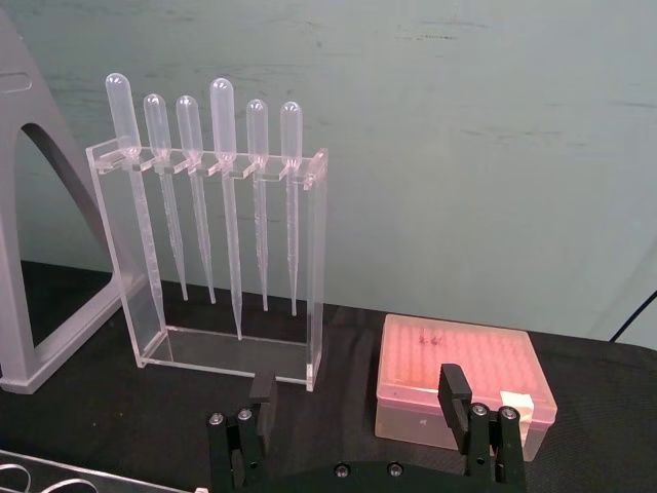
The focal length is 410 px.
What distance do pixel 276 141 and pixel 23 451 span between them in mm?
520

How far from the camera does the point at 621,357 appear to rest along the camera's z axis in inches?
14.70

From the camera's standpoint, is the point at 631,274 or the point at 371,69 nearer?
the point at 371,69

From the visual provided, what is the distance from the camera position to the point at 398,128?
61.8 centimetres

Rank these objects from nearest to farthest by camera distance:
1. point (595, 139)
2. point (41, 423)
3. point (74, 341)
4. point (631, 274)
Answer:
1. point (41, 423)
2. point (74, 341)
3. point (595, 139)
4. point (631, 274)

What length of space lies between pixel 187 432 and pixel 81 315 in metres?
0.176

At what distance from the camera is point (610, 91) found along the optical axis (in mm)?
543

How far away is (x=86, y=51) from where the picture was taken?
2.170 ft

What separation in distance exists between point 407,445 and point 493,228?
0.468 meters

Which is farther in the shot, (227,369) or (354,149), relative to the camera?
(354,149)

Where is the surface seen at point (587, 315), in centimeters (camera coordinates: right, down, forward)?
(46.5, 12.2, 71.7)

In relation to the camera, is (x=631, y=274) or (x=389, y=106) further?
(x=631, y=274)

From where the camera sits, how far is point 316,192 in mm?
266

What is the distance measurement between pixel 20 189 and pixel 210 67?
20.37 inches

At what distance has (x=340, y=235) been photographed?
2.396 ft

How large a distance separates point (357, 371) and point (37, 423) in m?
0.248

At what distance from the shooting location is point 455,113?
592mm

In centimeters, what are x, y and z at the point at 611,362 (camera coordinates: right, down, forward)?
(26.1, 10.5, 36.8)

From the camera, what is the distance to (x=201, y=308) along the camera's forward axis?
420mm

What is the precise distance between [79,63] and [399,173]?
566 mm

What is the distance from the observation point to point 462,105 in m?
0.585

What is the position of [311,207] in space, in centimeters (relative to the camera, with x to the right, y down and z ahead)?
(-1.1, -2.7, 27.3)

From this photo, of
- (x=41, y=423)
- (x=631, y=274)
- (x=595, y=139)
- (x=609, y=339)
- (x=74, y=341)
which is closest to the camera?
(x=41, y=423)
